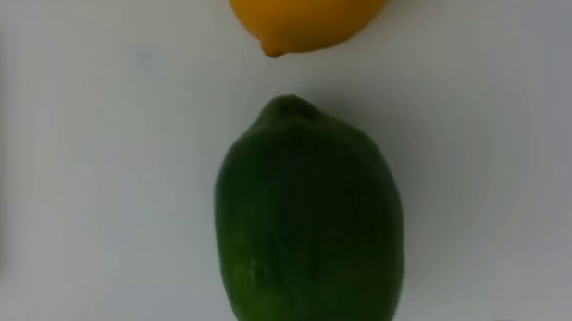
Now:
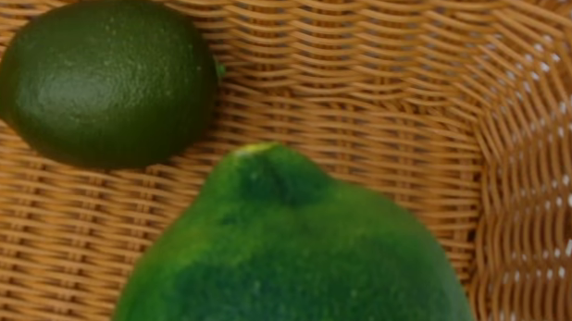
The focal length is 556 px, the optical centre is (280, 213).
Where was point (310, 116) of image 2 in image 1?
out of view
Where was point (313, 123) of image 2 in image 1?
out of view
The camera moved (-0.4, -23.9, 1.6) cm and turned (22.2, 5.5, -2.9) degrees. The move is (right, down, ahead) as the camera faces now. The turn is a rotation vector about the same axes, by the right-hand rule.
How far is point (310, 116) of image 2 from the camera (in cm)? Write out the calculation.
Match in image 1: out of view, so can't triangulate
Depth by eye ≈ 23.5 cm
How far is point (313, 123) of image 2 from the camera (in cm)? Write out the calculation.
Match in image 1: out of view, so can't triangulate
Depth by eye ≈ 23.5 cm
